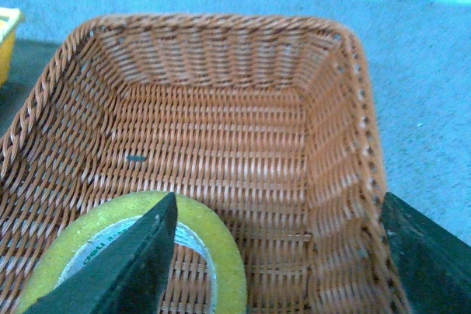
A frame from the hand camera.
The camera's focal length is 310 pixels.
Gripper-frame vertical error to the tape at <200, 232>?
6.3 cm down

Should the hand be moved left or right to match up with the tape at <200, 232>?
Left

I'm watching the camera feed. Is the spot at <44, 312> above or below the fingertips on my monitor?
Below

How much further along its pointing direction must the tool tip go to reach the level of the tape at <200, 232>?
4.4 cm

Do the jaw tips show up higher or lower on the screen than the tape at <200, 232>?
Higher

